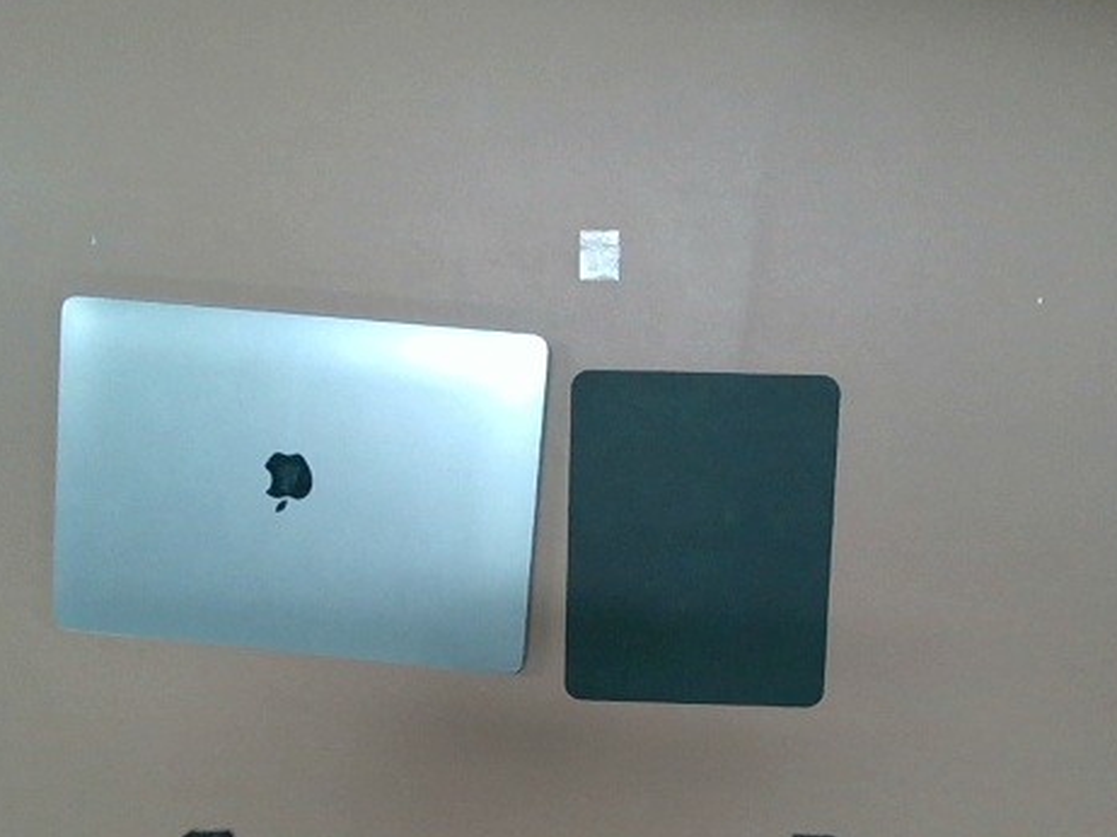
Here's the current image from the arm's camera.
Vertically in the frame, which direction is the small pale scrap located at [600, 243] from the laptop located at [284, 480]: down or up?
up

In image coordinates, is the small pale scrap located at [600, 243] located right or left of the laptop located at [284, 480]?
right

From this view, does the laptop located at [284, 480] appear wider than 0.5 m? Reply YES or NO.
NO.

